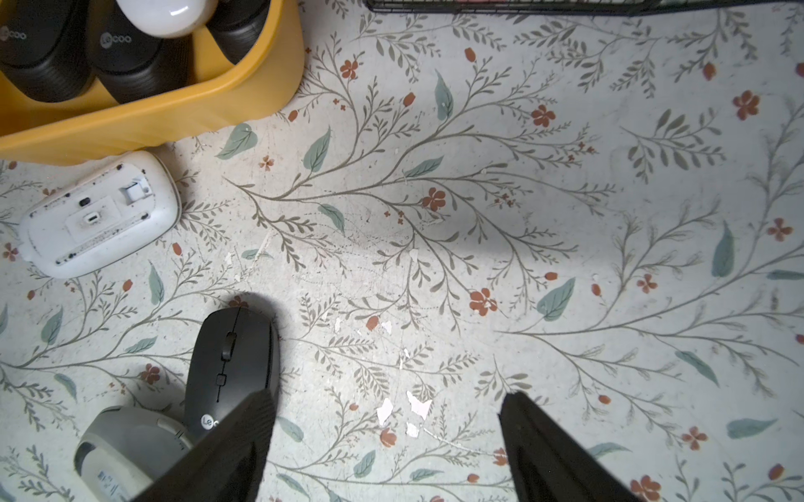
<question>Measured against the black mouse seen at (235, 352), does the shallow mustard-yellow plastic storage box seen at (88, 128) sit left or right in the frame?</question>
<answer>left</answer>
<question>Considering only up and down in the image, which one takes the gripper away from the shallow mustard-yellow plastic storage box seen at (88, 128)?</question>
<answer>down</answer>
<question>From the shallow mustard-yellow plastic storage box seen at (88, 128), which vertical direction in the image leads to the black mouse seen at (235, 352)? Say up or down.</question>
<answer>down</answer>
